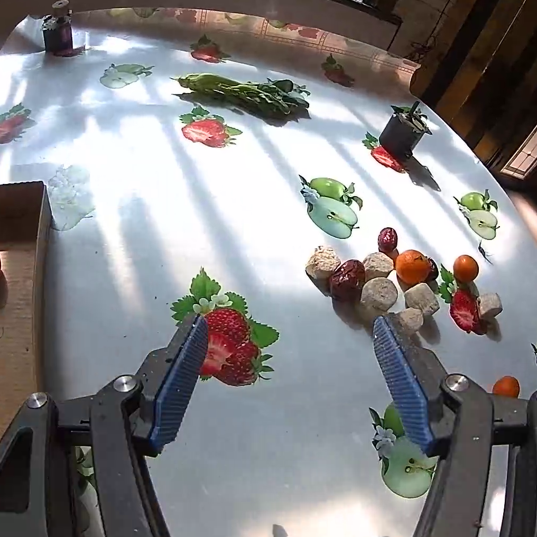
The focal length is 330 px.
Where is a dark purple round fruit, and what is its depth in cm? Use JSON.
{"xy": [346, 280], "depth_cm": 26.0}
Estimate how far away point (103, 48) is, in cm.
43.8
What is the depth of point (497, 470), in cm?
19.7
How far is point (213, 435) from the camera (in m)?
0.175
